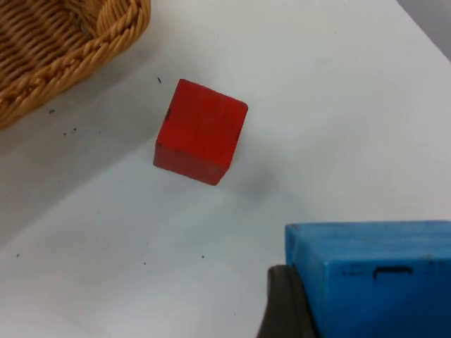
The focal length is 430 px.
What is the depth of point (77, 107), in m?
0.316
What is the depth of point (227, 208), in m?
0.321
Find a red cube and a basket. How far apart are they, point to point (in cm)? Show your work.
Red cube: pixel (204, 120), depth ~ 28.0 cm
Basket: pixel (55, 41), depth ~ 31.8 cm
Offset in the image plane ~ 12.7 cm
Depth offset = 31.8 - 28.0 = 3.8 cm
Distance = sqrt(offset in the image plane**2 + depth offset**2) = sqrt(12.7**2 + 3.8**2) = 13.3 cm
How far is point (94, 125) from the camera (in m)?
0.315
